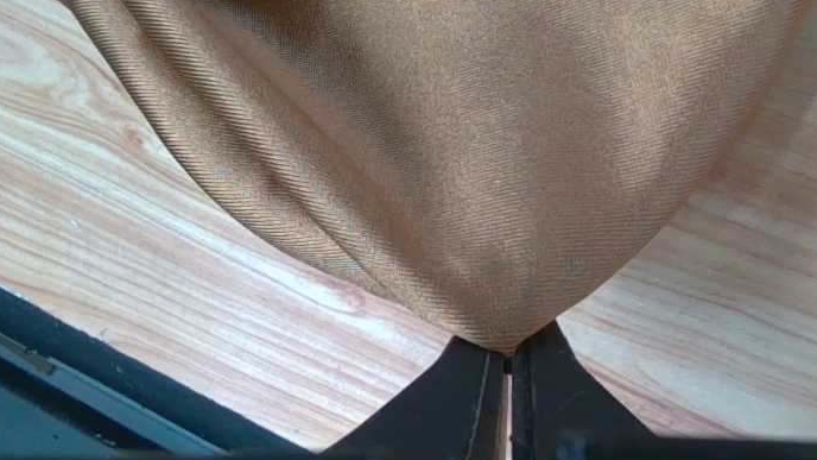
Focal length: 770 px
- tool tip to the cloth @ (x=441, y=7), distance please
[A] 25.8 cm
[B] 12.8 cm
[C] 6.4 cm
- C
